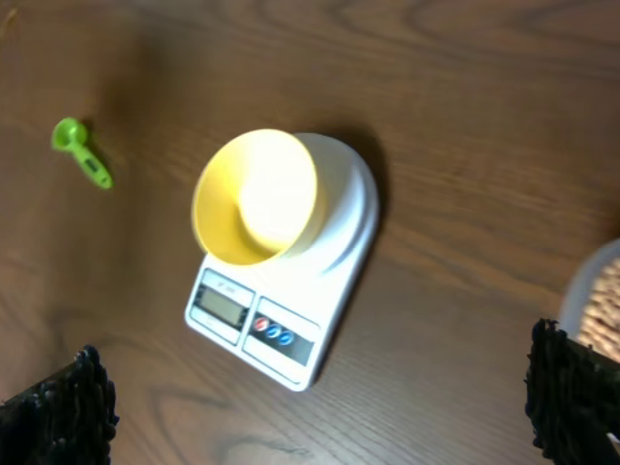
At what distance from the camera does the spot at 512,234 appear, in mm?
~329 millimeters

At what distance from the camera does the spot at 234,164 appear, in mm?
~379 millimeters

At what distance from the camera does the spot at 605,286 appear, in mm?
~239 millimeters

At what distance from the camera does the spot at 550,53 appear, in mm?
~351 millimeters

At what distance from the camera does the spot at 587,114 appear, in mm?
~328 millimeters

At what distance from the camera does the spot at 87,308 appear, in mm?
~511 millimeters

